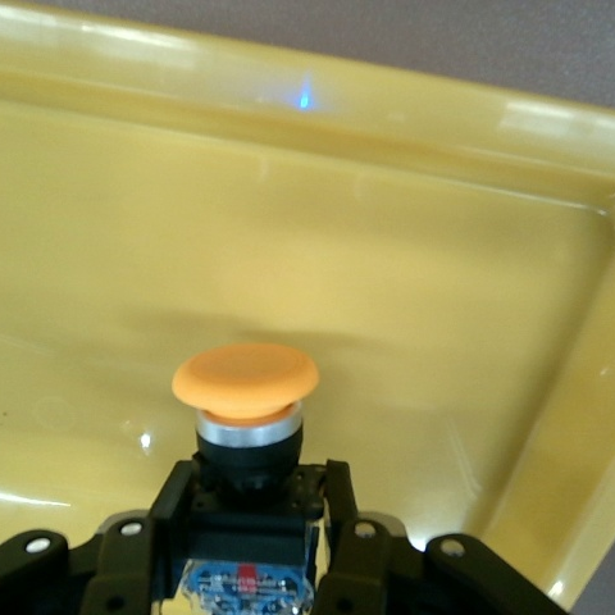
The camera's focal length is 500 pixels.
Operator: A hand reaching in from which edge of the photo is less likely to knock the yellow tray at (121, 199), left or right?
Robot: right
Operator: Which way does the yellow tray at (121, 199) travel if it's shoved inward, toward the photo's middle, right or left?
Robot: right
